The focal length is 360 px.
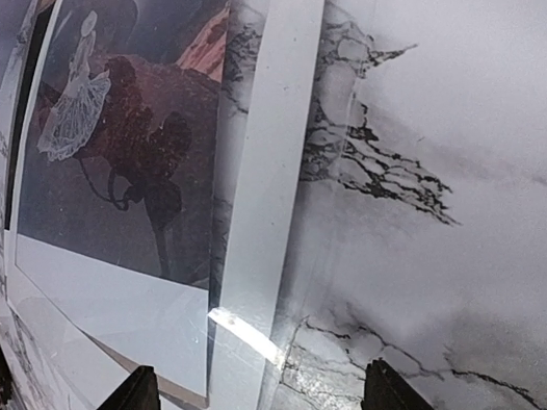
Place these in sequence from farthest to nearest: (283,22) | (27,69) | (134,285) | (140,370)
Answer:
(27,69), (134,285), (283,22), (140,370)

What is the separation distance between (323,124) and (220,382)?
11.1 centimetres

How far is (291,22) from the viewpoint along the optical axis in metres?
0.130

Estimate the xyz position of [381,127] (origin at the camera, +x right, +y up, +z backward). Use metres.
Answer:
(0.035, 0.025, -0.111)

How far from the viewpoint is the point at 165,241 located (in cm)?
15.8

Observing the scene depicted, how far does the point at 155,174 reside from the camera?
0.538 feet

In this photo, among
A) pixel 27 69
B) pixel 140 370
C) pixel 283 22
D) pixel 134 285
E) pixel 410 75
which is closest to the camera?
pixel 140 370

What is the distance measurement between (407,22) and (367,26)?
1.5cm

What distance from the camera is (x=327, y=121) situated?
0.121m

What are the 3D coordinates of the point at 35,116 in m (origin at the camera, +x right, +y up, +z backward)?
(-0.213, 0.080, -0.267)

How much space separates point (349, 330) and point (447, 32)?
10.3 centimetres

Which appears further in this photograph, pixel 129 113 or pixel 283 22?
pixel 129 113

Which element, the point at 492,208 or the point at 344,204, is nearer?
the point at 492,208

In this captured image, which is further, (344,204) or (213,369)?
(213,369)

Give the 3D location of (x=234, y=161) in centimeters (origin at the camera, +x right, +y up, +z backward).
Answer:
(-1.5, 1.7, -14.1)

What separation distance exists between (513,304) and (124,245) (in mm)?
172

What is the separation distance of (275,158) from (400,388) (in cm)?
8.8

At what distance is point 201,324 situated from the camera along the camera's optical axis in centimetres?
14.5

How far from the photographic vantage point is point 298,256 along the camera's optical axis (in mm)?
124

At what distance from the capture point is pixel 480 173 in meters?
0.093

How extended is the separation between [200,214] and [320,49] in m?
0.082

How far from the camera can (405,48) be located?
106 millimetres

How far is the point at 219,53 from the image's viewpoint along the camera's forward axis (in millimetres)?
147
